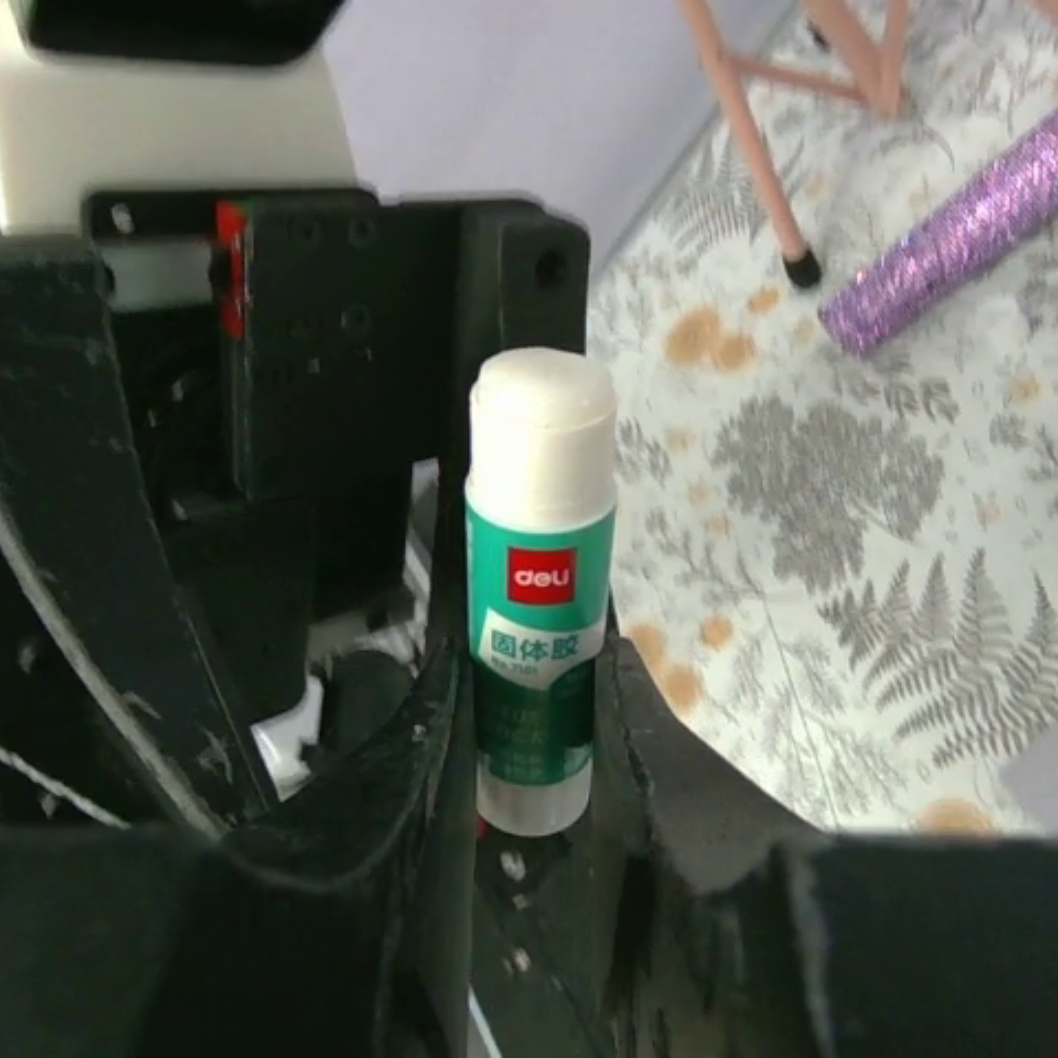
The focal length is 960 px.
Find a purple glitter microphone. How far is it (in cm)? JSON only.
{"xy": [1021, 192], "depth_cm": 47.2}
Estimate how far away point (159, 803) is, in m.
0.143
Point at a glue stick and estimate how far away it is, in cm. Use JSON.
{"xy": [541, 483], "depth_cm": 11.2}
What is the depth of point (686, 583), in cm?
58.0
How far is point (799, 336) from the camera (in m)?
0.582
